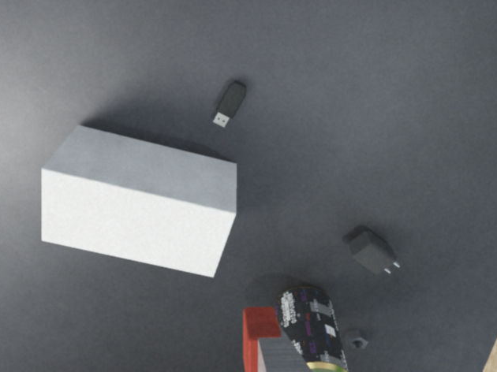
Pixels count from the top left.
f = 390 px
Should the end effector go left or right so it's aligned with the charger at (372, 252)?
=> Hmm, right.
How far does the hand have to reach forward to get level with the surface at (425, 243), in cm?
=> The surface at (425, 243): 32.1 centimetres.
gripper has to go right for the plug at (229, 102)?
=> yes
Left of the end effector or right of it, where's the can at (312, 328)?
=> Right for the can at (312, 328).
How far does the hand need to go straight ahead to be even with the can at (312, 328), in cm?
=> 29.5 centimetres or so.
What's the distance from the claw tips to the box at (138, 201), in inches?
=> About 8.7 inches.
